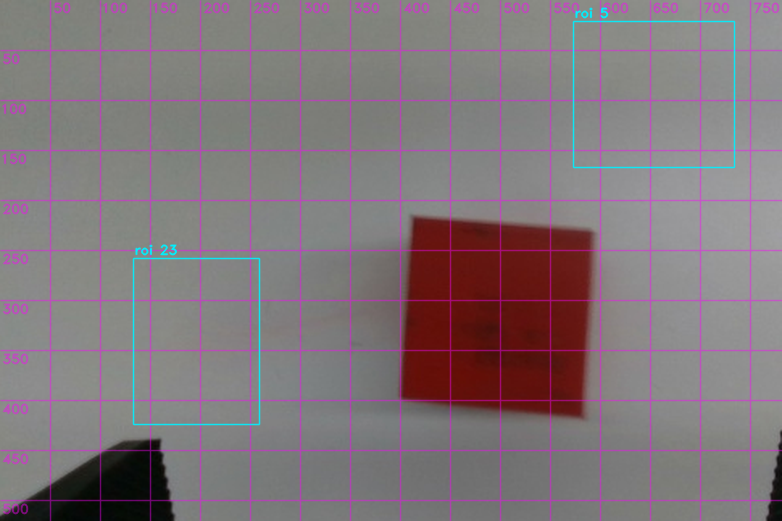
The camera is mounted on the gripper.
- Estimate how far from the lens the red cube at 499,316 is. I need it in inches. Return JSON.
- {"estimate_in": 7.7}
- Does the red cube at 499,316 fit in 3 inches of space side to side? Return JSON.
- {"estimate": true}
